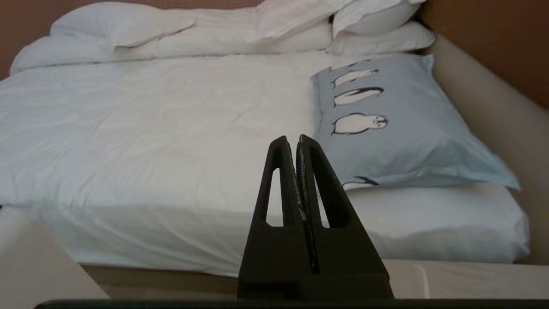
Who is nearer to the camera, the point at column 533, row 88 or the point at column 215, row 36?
The point at column 533, row 88 is nearer.

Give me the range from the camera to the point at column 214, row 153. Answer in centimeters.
Around 75.6 centimetres.

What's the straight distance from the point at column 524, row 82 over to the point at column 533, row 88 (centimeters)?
The distance is about 2.8 centimetres.

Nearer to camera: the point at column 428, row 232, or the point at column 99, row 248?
The point at column 428, row 232, I think.

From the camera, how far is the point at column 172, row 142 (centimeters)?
About 81.0 centimetres from the camera.

